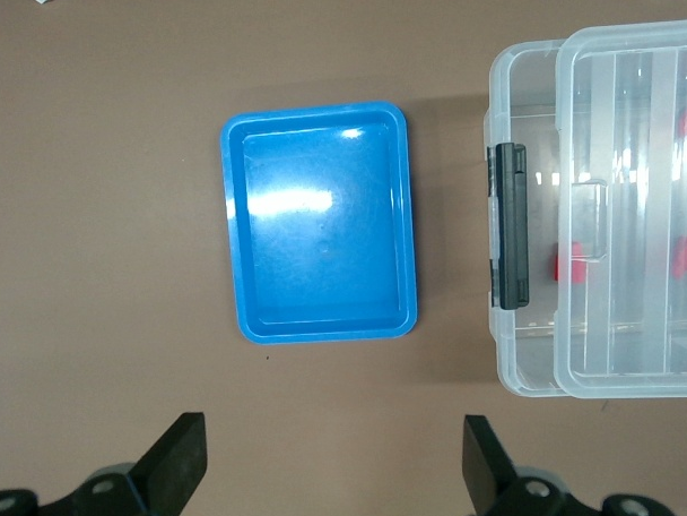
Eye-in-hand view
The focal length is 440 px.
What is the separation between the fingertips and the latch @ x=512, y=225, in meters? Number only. 0.368
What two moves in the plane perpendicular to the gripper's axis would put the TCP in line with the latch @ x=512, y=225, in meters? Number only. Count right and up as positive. [0.171, 0.088]
